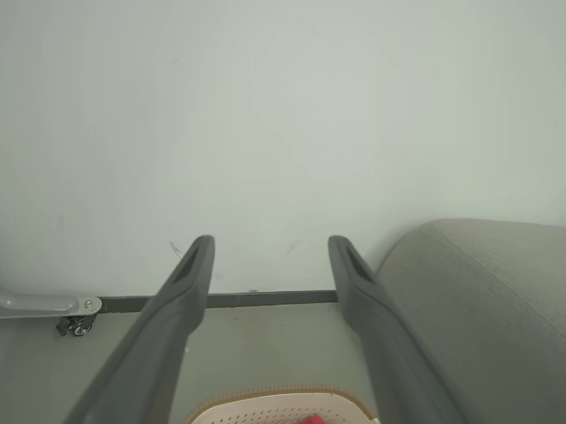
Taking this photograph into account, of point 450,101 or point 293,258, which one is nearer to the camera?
point 450,101

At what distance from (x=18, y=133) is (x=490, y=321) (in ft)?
2.682

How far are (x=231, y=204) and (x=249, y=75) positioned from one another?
245mm

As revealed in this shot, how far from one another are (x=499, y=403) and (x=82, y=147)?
0.789 meters

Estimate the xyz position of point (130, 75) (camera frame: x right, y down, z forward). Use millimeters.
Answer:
(-228, -204, 419)

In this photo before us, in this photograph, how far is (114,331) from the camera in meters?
0.606

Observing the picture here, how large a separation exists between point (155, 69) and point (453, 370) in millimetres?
728

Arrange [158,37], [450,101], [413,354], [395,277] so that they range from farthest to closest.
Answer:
[395,277]
[450,101]
[158,37]
[413,354]

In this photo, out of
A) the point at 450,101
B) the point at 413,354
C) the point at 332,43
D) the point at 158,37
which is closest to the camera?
the point at 413,354

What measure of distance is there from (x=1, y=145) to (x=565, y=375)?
2.933 ft

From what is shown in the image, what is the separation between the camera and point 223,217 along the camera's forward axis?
0.594m

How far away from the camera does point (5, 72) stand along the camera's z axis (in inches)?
14.66

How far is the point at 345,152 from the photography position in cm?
58.5

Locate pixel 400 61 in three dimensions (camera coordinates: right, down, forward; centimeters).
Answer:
(21.0, -27.0, 51.2)

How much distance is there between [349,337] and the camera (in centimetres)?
74.2

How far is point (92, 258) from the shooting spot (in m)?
0.563

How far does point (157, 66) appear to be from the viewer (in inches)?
16.62

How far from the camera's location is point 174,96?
1.477 ft

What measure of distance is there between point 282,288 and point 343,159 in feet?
1.219

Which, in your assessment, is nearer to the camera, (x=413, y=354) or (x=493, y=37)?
(x=413, y=354)

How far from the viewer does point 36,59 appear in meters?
0.376

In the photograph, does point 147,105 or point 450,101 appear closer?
point 147,105

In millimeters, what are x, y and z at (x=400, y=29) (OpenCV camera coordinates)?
(200, -312, 482)
